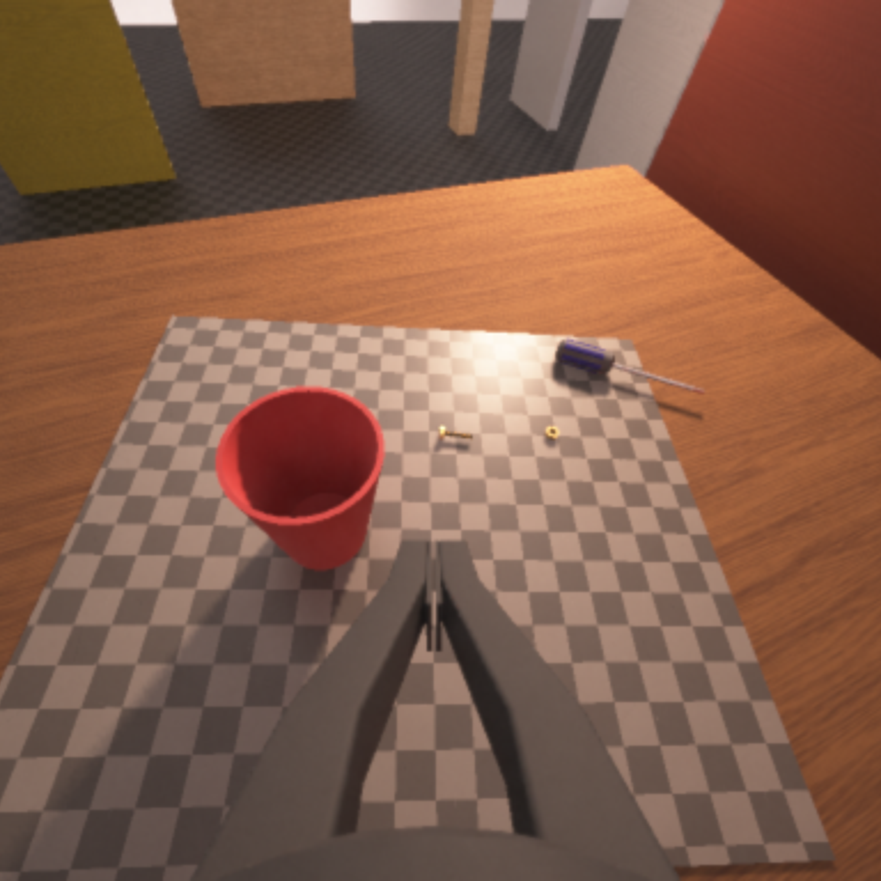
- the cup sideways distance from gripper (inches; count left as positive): +3.3
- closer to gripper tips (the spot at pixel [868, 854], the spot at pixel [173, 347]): spot at pixel [868, 854]
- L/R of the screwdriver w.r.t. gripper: right
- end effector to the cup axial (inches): 5.0
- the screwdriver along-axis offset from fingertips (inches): 9.6
